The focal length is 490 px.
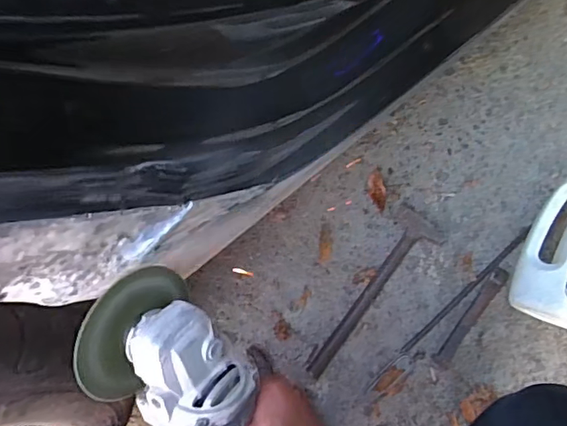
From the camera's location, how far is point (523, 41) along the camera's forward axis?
828 millimetres

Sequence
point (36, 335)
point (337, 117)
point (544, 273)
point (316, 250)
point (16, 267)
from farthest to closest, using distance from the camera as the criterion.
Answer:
1. point (316, 250)
2. point (544, 273)
3. point (337, 117)
4. point (36, 335)
5. point (16, 267)

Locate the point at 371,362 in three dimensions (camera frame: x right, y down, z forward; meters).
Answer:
(0.135, 0.224, 0.707)

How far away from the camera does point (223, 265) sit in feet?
2.594

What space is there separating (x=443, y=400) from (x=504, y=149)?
0.415 meters

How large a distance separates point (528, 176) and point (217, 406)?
2.068 ft

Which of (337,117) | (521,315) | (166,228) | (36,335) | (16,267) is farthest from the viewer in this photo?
(521,315)

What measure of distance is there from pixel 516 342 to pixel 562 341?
69 mm

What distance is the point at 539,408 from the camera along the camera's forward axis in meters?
0.370

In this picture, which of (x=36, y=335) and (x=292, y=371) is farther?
(x=292, y=371)

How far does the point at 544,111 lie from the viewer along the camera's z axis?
779mm

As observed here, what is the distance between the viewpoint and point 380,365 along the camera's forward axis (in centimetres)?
70.2

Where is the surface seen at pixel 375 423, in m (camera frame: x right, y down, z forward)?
(0.135, 0.303, 0.676)

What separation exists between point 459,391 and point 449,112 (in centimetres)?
45.9

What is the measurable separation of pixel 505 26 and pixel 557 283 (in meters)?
0.500

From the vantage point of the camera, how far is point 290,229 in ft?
2.611

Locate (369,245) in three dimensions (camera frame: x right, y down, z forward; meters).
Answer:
(0.141, 0.053, 0.764)

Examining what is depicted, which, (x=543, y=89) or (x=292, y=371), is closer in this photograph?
(x=292, y=371)

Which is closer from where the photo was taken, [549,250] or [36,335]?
[36,335]

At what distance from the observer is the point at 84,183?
0.306 metres

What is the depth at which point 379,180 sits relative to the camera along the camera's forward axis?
78.6cm

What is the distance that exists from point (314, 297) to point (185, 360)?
423 millimetres

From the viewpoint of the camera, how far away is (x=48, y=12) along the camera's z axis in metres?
0.294
